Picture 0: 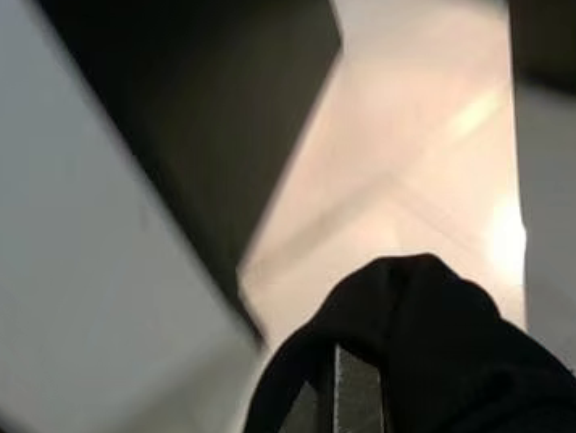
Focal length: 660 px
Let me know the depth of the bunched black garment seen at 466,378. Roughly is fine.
8 centimeters.
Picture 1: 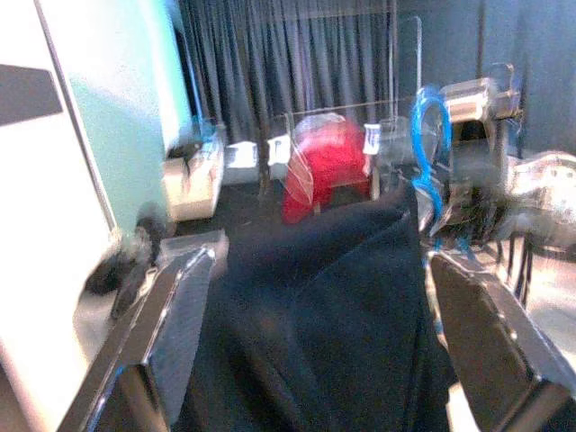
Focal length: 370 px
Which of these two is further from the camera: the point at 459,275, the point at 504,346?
The point at 459,275.
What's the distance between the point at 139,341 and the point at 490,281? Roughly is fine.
8 centimeters.
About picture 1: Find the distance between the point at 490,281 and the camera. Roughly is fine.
8 centimeters.
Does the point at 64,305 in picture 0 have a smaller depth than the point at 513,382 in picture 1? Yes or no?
No.
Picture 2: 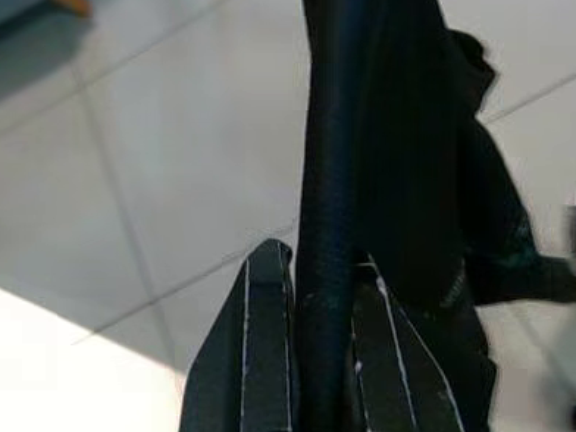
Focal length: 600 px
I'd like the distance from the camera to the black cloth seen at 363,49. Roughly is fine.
9 centimeters.
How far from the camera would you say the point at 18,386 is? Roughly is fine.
109 centimeters.
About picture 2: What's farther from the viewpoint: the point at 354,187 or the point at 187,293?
The point at 187,293.
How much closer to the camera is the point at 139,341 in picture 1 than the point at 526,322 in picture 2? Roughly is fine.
84 centimeters.
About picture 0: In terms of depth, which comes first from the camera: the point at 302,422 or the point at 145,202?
The point at 302,422.
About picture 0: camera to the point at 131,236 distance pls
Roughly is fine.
88 centimeters.
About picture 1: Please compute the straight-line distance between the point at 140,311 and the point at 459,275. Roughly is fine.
8 centimeters.
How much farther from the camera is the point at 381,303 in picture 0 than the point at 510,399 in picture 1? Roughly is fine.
3 centimeters.
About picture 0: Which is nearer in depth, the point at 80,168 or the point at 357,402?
The point at 357,402.
